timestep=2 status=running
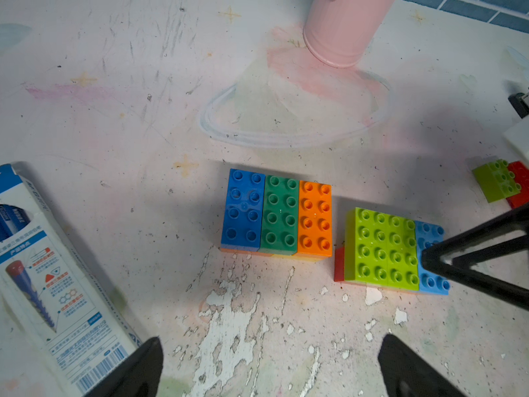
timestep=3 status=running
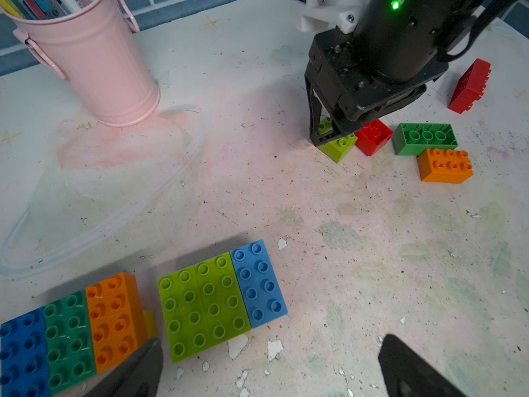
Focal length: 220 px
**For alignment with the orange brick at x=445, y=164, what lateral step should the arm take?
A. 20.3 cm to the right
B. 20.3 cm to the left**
A

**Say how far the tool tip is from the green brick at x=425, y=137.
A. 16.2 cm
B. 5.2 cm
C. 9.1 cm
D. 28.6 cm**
D

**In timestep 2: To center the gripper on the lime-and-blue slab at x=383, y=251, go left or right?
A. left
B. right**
B

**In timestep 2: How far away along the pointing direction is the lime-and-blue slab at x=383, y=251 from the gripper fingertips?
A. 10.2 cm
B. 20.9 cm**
A

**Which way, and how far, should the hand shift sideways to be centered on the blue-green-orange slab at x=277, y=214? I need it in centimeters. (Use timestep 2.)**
0.5 cm to the right.

